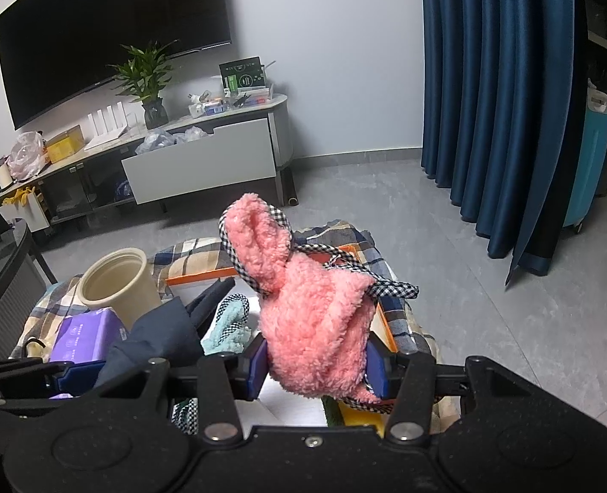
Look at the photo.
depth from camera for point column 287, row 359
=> 116 millimetres
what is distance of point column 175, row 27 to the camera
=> 1126 millimetres
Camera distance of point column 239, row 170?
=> 1184 millimetres
